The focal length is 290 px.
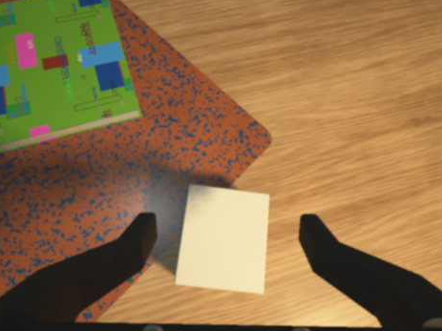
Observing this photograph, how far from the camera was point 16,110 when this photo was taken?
0.831ft

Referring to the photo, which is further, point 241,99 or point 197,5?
point 197,5

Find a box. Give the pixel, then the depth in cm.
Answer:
(223,240), 19.7 cm

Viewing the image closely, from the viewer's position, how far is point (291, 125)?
28.6 centimetres

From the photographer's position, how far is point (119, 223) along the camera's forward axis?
244 mm

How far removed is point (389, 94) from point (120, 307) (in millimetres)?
331

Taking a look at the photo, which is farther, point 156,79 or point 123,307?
point 156,79

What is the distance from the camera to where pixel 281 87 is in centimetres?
29.9

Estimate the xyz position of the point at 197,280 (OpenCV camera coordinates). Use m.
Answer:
(-0.016, 0.075, 0.188)

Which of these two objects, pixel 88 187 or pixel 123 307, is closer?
pixel 123 307

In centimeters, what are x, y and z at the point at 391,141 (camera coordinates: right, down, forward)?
(17.2, -2.4, 28.8)

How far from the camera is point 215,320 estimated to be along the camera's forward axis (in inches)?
8.92

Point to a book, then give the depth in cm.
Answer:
(50, 70), 26.9 cm

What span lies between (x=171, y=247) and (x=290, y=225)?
10.5 centimetres

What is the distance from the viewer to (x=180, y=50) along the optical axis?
0.303 meters

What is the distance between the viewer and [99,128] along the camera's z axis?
0.269 meters

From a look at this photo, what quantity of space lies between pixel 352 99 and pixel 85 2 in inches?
11.66

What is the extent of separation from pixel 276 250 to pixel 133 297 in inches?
4.83

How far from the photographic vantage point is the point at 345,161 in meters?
0.278
